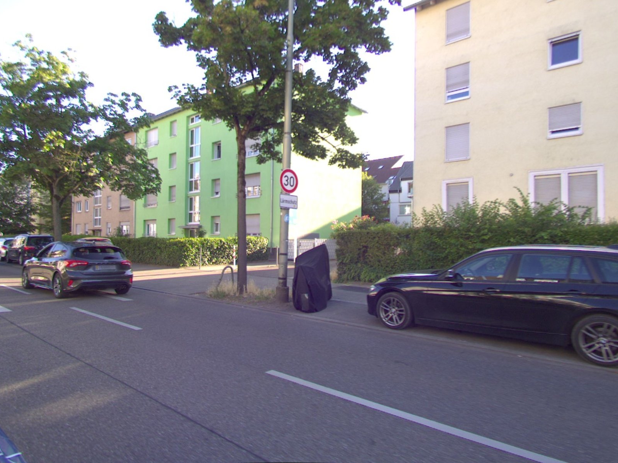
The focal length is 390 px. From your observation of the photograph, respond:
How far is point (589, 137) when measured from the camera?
48.8 ft

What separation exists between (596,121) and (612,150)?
1.20 metres

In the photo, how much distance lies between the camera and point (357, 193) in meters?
31.5

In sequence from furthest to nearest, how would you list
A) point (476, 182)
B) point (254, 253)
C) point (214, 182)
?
point (214, 182), point (254, 253), point (476, 182)

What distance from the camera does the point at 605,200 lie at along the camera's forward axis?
1457cm

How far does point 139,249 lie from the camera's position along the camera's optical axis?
21.6 metres

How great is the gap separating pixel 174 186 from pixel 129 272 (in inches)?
963

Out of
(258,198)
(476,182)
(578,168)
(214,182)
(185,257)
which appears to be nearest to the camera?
(578,168)

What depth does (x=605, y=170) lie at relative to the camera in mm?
14585

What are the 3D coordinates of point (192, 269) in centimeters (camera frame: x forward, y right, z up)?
(1809, -559, -174)

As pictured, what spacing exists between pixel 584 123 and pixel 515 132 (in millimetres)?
2278

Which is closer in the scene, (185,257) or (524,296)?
(524,296)

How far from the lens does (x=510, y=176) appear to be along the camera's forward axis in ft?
54.0

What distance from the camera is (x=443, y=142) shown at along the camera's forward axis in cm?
1824

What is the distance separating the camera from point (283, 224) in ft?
65.1

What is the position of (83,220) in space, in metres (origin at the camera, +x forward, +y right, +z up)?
(44.26, -26.82, 1.30)

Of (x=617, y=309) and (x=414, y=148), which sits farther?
(x=414, y=148)

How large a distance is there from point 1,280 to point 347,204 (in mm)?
22444

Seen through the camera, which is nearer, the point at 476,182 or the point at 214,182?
the point at 476,182

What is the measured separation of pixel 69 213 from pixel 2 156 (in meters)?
31.7

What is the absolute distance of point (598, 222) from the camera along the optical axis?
8.82 metres

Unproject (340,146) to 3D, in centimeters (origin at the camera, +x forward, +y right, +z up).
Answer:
(1208, 95, 259)

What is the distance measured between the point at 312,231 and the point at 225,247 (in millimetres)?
7676
